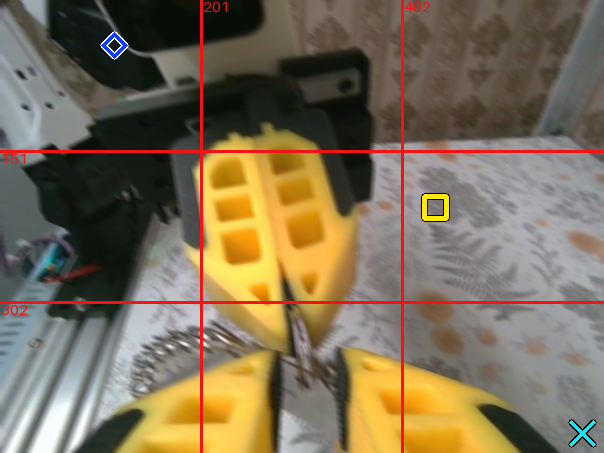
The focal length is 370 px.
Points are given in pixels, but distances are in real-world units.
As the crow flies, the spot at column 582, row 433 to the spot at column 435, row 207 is 30 cm.
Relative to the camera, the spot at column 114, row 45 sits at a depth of 20 cm.
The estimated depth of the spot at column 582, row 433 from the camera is 29 cm.
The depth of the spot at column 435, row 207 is 52 cm.
